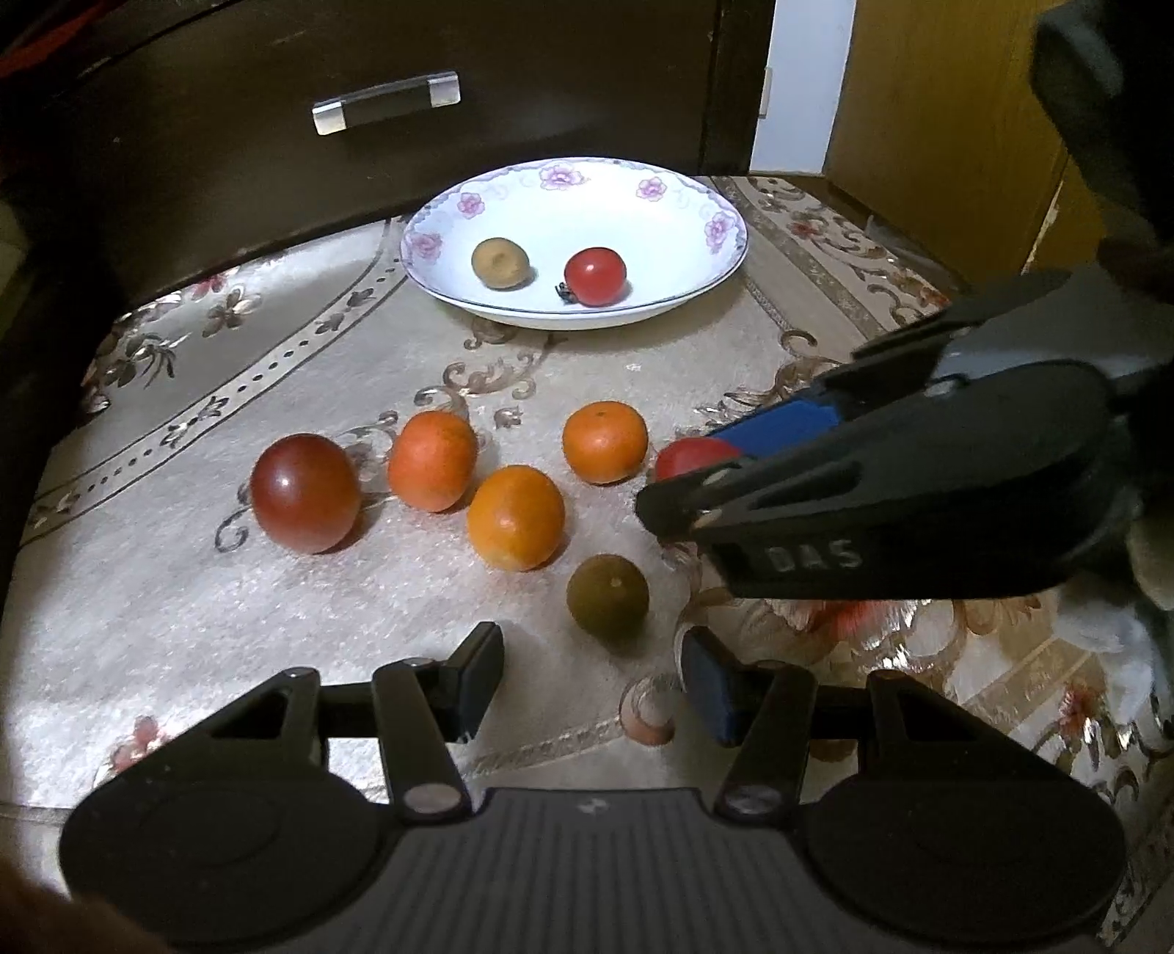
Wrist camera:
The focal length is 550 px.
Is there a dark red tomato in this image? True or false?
true
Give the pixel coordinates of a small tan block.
not visible
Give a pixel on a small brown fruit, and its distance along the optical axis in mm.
(501, 263), 247 mm
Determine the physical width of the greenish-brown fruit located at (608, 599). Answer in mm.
26
